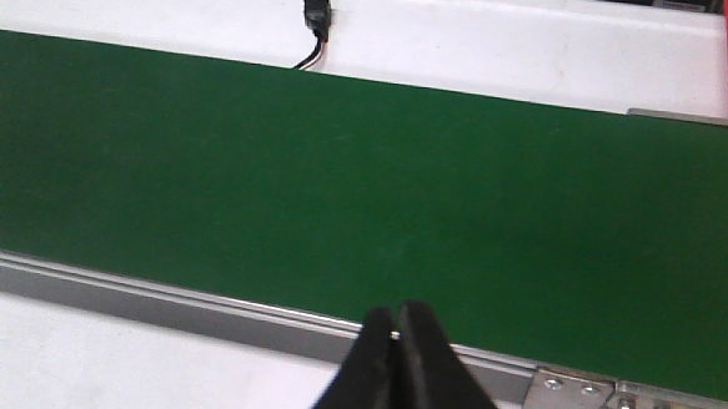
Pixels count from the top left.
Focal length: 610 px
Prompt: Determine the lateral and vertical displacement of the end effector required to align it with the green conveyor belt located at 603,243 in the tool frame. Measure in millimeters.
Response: 96 millimetres right; 59 millimetres down

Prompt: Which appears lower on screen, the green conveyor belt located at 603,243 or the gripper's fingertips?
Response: the gripper's fingertips

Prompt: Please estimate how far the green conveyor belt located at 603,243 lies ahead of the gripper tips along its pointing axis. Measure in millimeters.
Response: 171 millimetres

